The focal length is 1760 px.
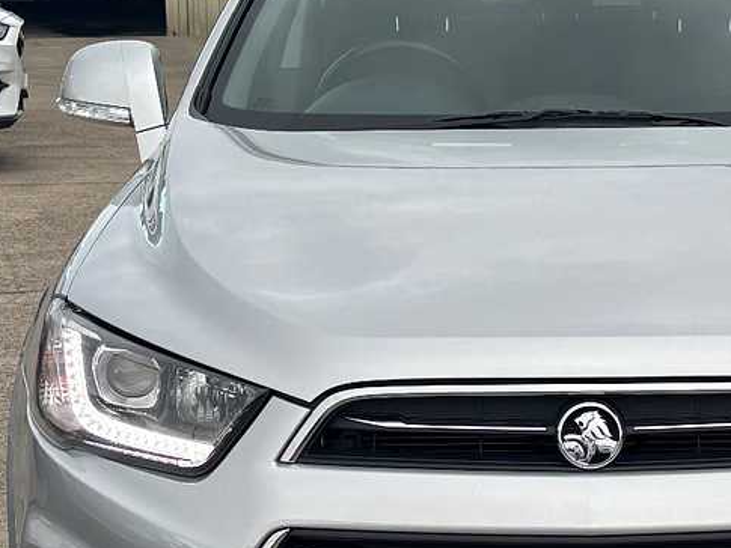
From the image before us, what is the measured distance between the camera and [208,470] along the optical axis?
247 cm

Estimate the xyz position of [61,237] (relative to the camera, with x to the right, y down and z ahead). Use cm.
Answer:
(-152, -18, 906)

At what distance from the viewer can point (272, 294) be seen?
2.63 meters

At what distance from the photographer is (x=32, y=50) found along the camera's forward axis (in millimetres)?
23365

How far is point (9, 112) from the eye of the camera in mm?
11018

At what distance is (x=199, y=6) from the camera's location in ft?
84.4

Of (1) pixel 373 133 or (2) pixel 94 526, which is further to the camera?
(1) pixel 373 133

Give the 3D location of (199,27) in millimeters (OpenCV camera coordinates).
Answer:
(-2385, -3577, 26091)

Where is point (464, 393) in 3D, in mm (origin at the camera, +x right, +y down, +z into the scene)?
(134, 162, 2380)

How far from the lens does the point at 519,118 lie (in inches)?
136

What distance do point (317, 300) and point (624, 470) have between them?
53 cm

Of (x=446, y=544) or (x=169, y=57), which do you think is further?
(x=169, y=57)

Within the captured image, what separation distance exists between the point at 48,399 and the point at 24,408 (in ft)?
0.30

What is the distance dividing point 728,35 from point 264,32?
1.00 metres

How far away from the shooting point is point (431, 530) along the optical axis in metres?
2.32

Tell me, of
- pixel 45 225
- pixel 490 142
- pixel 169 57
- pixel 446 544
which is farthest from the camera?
pixel 169 57

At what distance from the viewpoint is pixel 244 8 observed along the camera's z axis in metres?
3.90

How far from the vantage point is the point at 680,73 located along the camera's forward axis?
3594 millimetres

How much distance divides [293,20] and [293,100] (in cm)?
28

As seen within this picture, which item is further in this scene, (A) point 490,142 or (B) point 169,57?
(B) point 169,57

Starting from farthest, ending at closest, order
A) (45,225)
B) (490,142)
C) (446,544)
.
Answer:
(45,225) > (490,142) > (446,544)

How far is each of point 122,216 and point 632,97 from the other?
1051mm

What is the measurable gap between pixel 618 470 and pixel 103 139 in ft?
36.7
